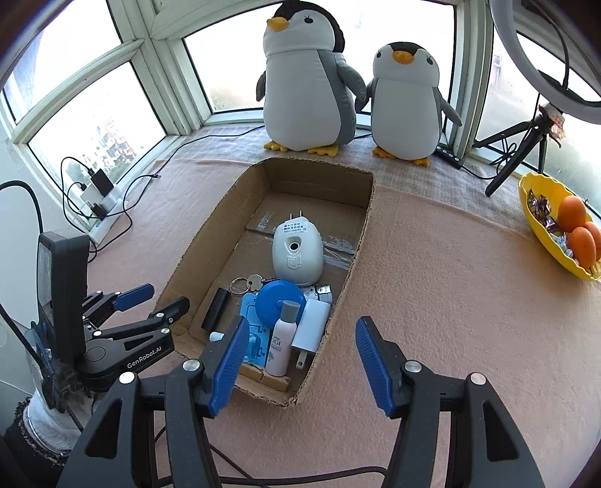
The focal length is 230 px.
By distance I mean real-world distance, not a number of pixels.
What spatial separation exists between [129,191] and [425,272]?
2.197 ft

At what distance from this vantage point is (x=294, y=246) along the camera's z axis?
235mm

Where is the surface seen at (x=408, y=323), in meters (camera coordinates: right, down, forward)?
(0.112, 0.065, 0.219)

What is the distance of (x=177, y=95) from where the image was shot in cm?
46.4

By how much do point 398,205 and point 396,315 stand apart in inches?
6.28

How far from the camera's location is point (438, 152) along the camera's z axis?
0.347 m

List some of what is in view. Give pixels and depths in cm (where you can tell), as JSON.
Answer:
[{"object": "open cardboard box", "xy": [366, 222]}, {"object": "pale wooden block", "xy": [276, 382], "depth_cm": 19.2}, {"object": "ring", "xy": [248, 283]}, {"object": "yellow bowl", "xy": [533, 219]}, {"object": "power strip", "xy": [99, 231]}, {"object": "small white bottle", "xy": [283, 344], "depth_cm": 19.3}]

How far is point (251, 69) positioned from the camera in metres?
0.414

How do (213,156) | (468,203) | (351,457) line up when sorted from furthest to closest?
(213,156) → (468,203) → (351,457)

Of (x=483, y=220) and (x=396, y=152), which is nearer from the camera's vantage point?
(x=483, y=220)

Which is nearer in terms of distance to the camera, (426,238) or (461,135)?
(426,238)

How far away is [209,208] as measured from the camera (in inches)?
14.20

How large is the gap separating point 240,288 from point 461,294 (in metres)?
0.261

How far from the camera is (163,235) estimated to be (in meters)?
0.351

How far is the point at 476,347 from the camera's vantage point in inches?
7.35

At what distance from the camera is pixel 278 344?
0.193m

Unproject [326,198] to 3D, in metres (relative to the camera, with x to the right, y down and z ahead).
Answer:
(0.034, -0.088, 0.315)

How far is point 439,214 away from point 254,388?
31.1cm
